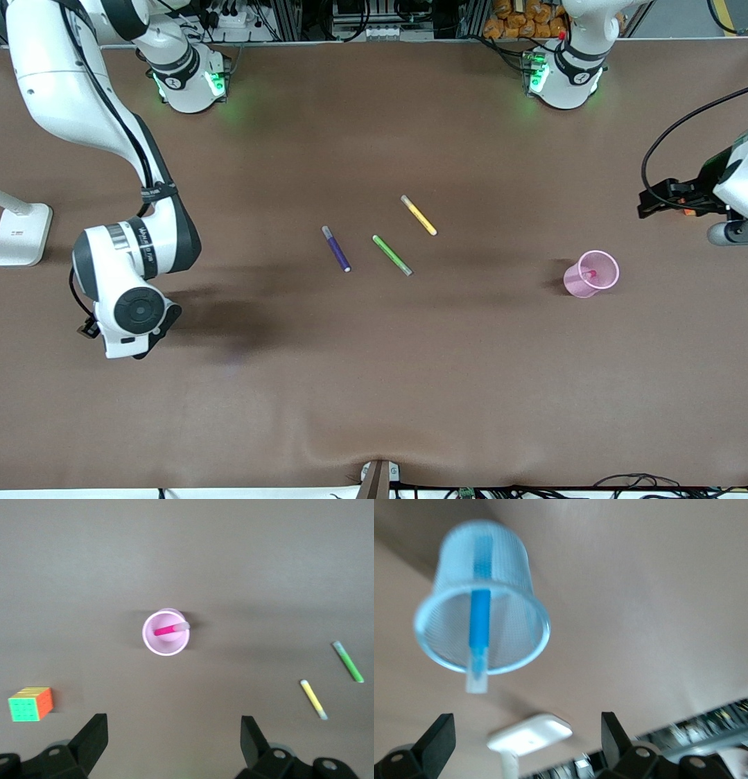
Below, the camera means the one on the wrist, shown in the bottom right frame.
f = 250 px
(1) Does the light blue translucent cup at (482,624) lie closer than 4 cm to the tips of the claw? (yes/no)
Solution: No.
